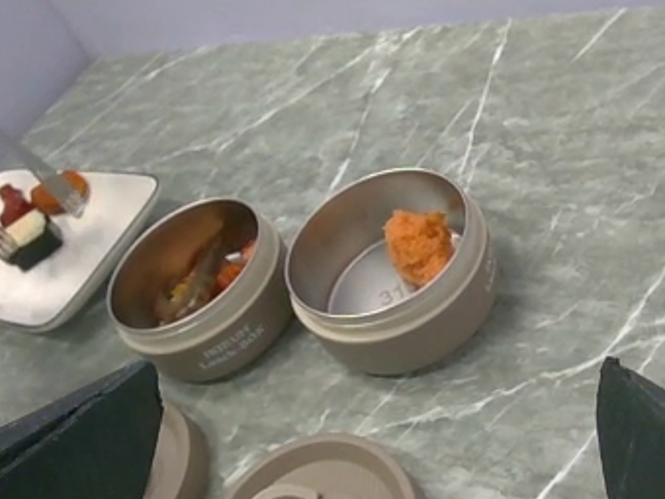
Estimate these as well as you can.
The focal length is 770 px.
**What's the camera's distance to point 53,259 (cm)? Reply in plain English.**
Its depth is about 64.9 cm.

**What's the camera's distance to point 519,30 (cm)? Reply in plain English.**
Its depth is about 60.2 cm.

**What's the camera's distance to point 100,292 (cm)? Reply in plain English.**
Its depth is about 60.1 cm.

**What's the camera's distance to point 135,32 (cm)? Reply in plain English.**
Its depth is about 89.4 cm.

